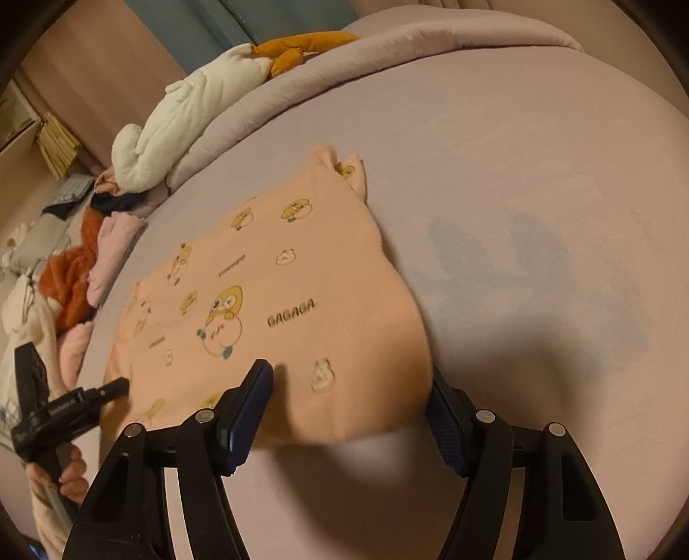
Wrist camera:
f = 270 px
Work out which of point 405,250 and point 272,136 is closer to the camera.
Point 405,250
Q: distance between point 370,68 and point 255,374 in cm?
54.7 cm
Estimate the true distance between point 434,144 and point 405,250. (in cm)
11.6 cm
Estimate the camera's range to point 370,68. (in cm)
36.9 cm
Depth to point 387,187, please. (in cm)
18.2 cm
